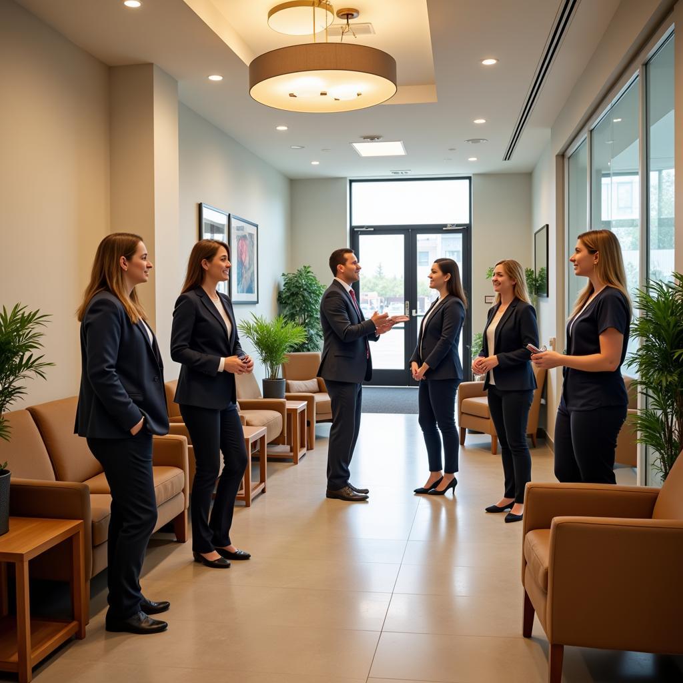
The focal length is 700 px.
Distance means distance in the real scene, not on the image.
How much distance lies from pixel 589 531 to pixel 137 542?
1.80 m

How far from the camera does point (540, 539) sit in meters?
2.70

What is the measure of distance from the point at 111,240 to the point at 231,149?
5.08 meters

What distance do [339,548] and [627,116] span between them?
10.5ft

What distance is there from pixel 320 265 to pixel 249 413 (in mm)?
5233

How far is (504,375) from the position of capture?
4.39m

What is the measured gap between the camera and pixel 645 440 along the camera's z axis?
2904 millimetres

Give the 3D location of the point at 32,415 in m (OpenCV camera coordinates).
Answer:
(-1.64, 0.39, 3.74)

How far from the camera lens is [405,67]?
617 centimetres

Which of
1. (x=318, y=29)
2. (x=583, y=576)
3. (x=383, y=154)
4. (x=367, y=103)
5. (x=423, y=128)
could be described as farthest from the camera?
(x=383, y=154)

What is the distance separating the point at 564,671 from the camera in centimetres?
262

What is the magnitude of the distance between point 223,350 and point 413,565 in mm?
1509

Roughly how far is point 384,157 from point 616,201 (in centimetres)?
489

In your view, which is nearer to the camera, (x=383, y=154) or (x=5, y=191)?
(x=5, y=191)

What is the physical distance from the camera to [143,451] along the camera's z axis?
2938mm

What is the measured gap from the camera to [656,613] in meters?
2.29

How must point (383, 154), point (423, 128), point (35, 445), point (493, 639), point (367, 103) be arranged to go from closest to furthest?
point (493, 639) < point (35, 445) < point (367, 103) < point (423, 128) < point (383, 154)

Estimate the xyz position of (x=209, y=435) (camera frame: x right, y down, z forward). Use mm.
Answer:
(-665, 471, 3539)

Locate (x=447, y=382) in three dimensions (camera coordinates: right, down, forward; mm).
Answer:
(738, 285, 4887)

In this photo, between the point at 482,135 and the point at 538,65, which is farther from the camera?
the point at 482,135

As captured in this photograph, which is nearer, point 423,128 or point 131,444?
point 131,444

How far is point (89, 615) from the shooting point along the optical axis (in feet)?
10.1

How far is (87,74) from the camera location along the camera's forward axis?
16.1ft
